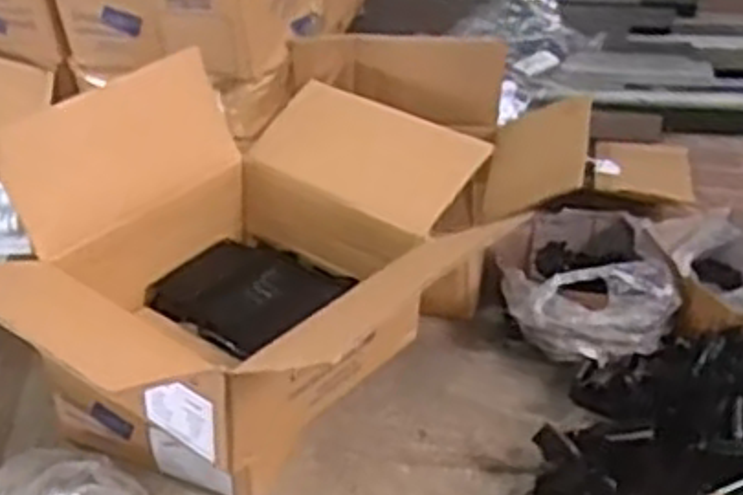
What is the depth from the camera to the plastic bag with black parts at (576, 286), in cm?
131.1
